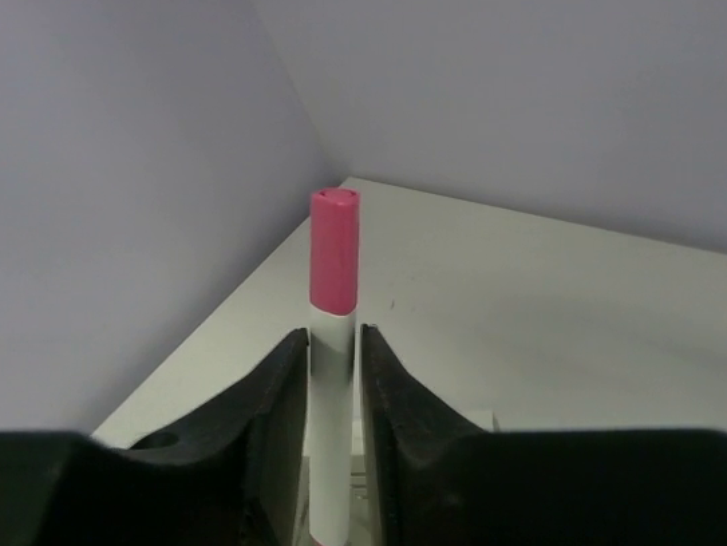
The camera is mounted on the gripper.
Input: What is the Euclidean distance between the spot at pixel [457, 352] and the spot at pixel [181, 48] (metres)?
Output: 0.368 m
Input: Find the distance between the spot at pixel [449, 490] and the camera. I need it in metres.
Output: 0.033 m
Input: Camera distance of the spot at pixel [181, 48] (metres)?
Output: 0.483 m
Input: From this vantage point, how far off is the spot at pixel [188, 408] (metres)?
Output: 0.460 m
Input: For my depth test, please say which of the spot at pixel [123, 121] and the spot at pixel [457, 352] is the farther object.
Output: the spot at pixel [123, 121]
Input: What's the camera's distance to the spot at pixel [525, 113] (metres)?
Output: 0.415 m
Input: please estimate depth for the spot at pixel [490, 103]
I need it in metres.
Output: 0.429 m
